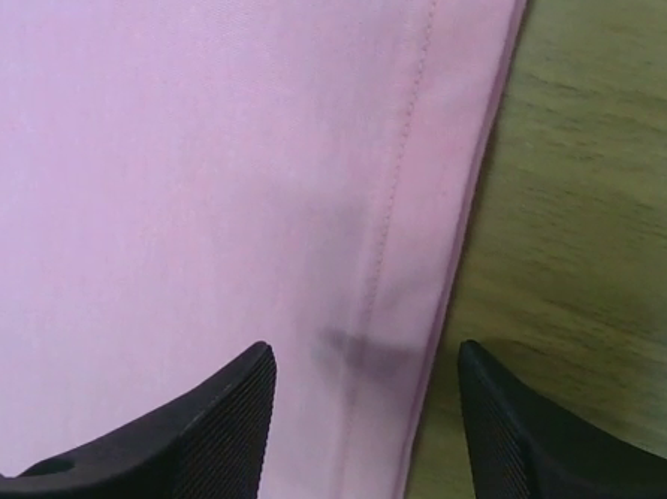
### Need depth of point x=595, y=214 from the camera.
12.6 cm

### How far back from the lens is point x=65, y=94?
18.3 cm

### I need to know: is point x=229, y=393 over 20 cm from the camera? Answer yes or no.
no

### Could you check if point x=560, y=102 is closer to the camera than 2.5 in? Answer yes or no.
no

